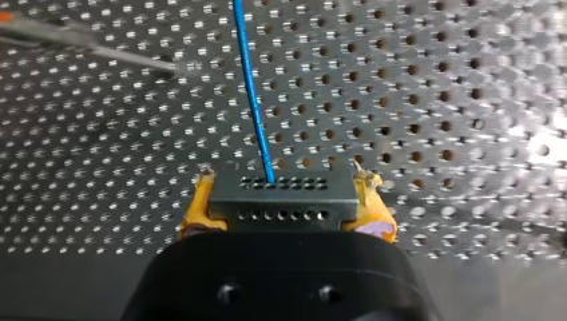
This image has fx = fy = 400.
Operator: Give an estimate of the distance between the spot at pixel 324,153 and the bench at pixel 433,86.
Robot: 9.0 centimetres
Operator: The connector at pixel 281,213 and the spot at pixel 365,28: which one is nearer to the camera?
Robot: the connector at pixel 281,213
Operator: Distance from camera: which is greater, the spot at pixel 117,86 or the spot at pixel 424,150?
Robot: the spot at pixel 117,86
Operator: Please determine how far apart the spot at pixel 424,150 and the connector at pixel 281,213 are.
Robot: 20.3 centimetres
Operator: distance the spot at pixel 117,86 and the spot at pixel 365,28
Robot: 20.6 centimetres
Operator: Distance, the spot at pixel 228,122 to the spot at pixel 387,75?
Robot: 12.5 centimetres
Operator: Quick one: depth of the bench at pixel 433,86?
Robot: 28.0 centimetres
